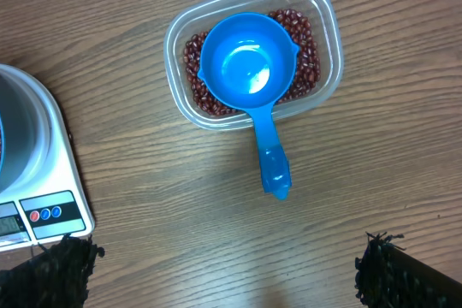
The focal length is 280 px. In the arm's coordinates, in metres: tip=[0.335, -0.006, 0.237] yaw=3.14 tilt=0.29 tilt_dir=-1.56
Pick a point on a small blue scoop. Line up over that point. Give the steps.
Small blue scoop: at (250, 50)
Going straight down, the gripper lands at: (231, 153)
Offset right in the image ~ 0.020 m
Offset up in the image ~ 0.114 m
Image right, in the arm's axes = (cos(yaw), sin(yaw)) = (cos(3.14), sin(3.14)) = (-1.000, 0.002)
Image up, in the arm's axes = (-sin(yaw), cos(yaw)) = (-0.002, -1.000)
Move = offset right * image right + offset up * image up = 0.020 * (-1.000, 0.002) + 0.114 * (-0.002, -1.000) = (-0.020, -0.114) m
Goal = tip + move = (0.335, -0.006) + (-0.020, -0.114) = (0.315, -0.120) m
Length of the move = sqrt((-0.020)**2 + (-0.114)**2) = 0.116 m
Lined up to begin with (within 0.02 m)? 0.116 >= 0.02, so no
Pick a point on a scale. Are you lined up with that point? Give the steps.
Scale: at (38, 210)
Going straight down, the gripper lands at: (231, 153)
Offset right in the image ~ -0.234 m
Offset up in the image ~ -0.069 m
Image right, in the arm's axes = (cos(yaw), sin(yaw)) = (cos(3.14), sin(3.14)) = (-1.000, 0.002)
Image up, in the arm's axes = (-sin(yaw), cos(yaw)) = (-0.002, -1.000)
Move = offset right * image right + offset up * image up = -0.234 * (-1.000, 0.002) + (-0.069) * (-0.002, -1.000) = (0.234, 0.069) m
Goal = tip + move = (0.335, -0.006) + (0.234, 0.069) = (0.569, 0.063) m
Length of the move = sqrt(0.234**2 + 0.069**2) = 0.244 m
Lined up (within 0.02 m)? 0.244 >= 0.02, so no
